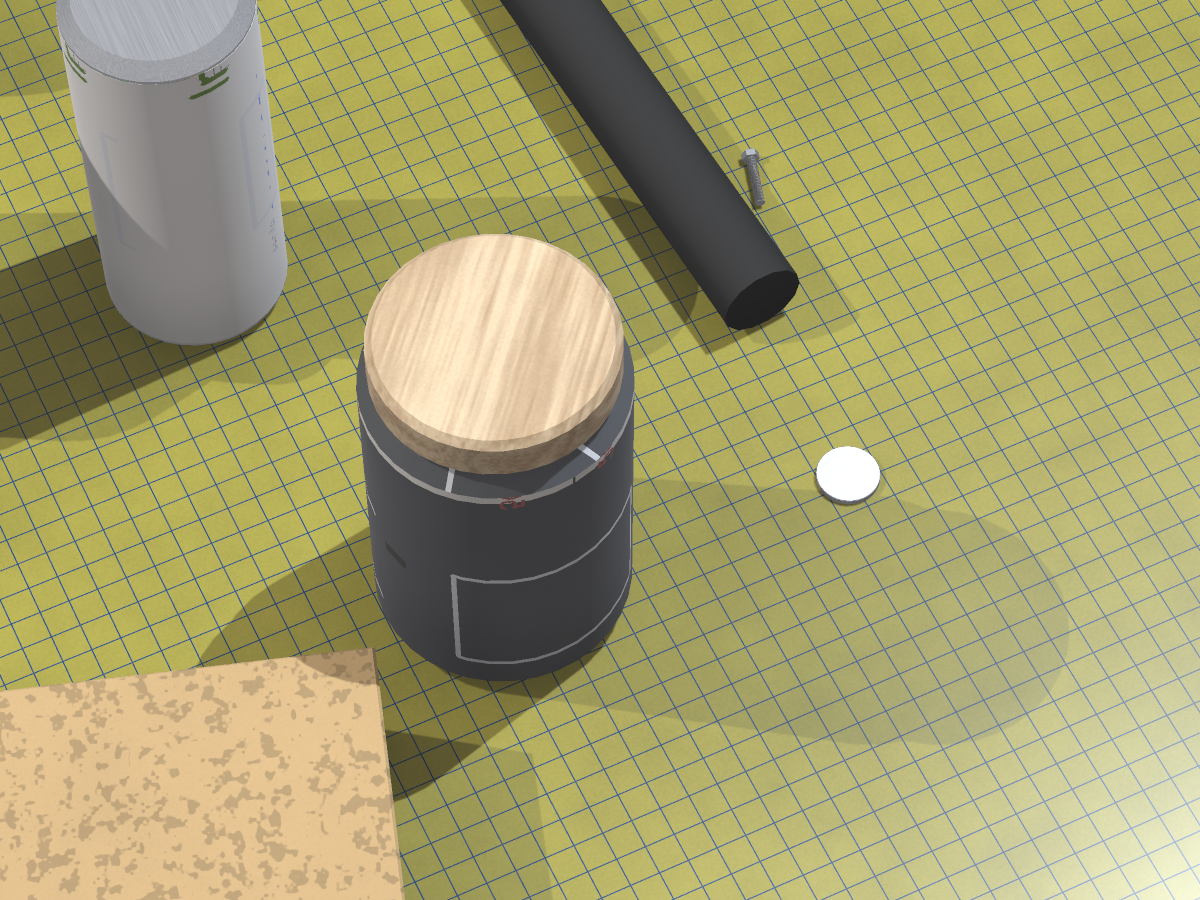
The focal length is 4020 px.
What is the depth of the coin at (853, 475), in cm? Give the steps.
Actual size ≈ 1.8 cm
Edges: (816, 475), (879, 475)
Size in the image = 879 - 816 = 63 px
Depth = focal length · actual size / size in the image = 4020 · 1.8 / 63 = 114.9 cm
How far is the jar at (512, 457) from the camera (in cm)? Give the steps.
Actual size ≈ 7.0 cm
Edges: (363, 457), (633, 457)
Size in the image = 633 - 363 = 270 px
Depth = focal length · actual size / size in the image = 4020 · 7.0 / 270 = 104.2 cm
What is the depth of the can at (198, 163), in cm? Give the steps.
Actual size ≈ 5.2 cm
Edges: (86, 177), (274, 155)
Size in the image = √((274 - 86)² + (177 - 155)²) = 189 px
Depth = focal length · actual size / size in the image = 4020 · 5.2 / 189 = 110.6 cm
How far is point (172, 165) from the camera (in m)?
1.085
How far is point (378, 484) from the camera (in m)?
1.045
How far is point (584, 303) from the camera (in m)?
1.024
